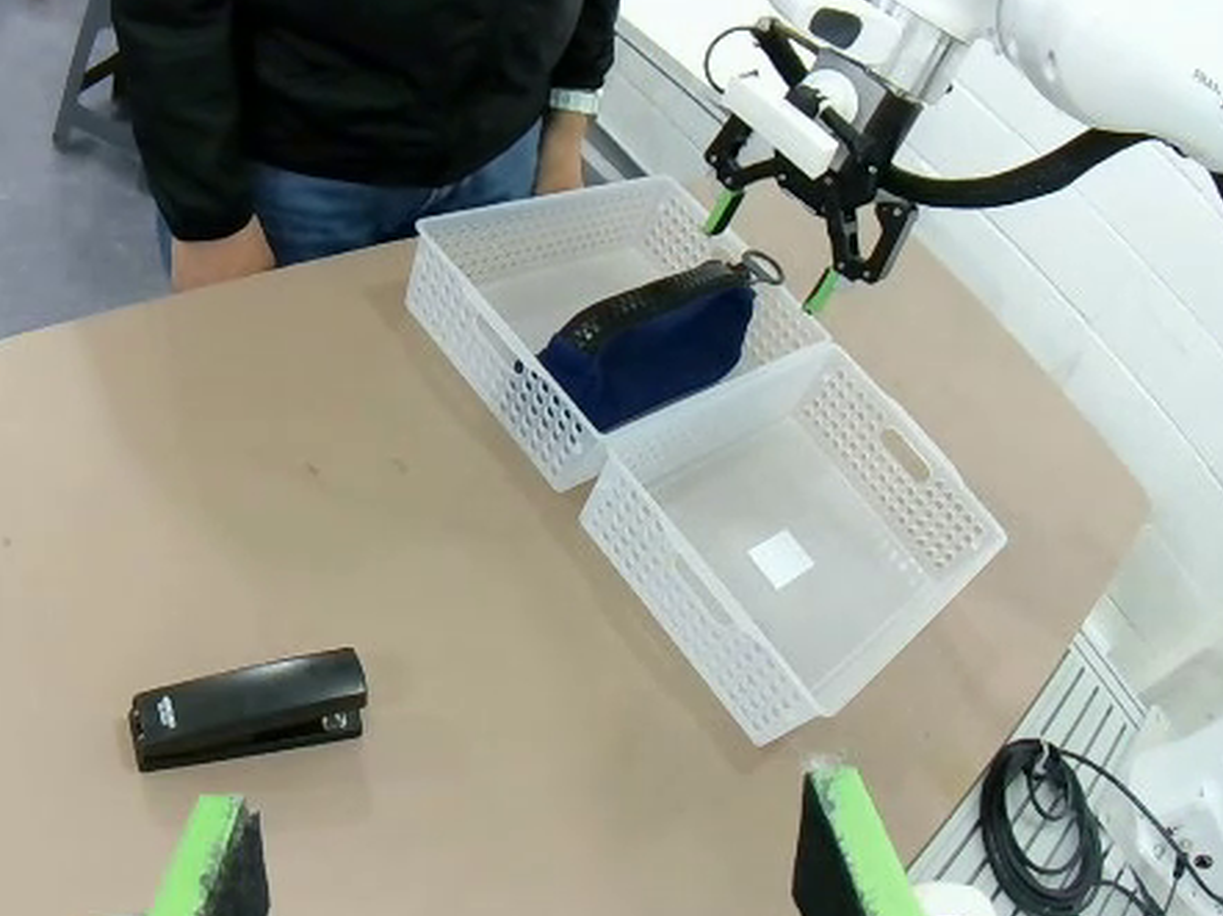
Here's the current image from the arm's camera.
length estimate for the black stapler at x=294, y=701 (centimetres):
11.7
